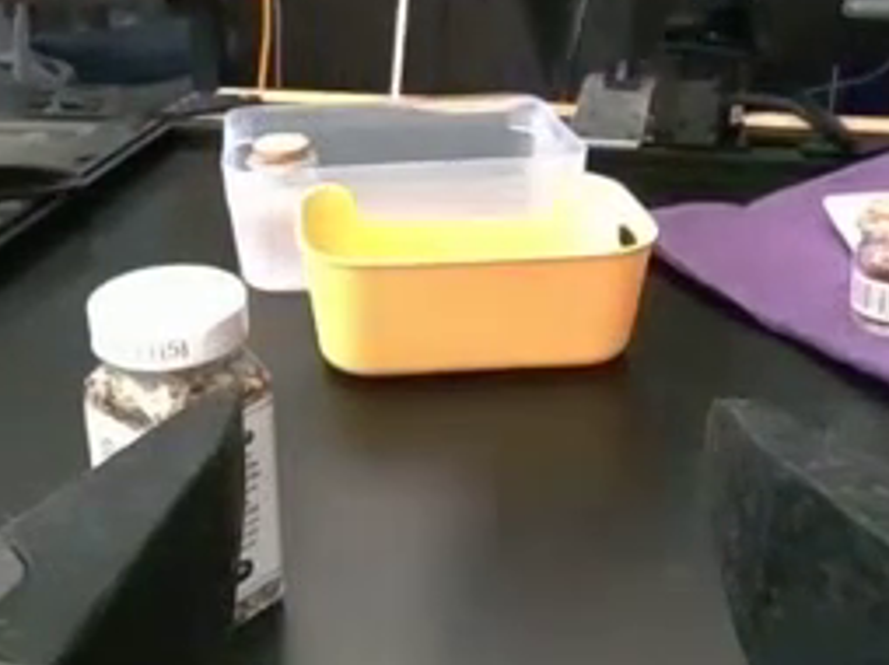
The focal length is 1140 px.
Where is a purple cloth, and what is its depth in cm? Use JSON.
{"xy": [761, 253], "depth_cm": 59.4}
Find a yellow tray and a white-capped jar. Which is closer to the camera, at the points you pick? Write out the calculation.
Yellow tray: pixel (449, 295), depth: about 47.0 cm
White-capped jar: pixel (169, 313), depth: about 31.5 cm
Depths: 31.5 < 47.0
Answer: white-capped jar
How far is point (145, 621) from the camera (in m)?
0.075
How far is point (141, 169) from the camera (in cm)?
76.4
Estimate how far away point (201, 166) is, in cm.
77.7
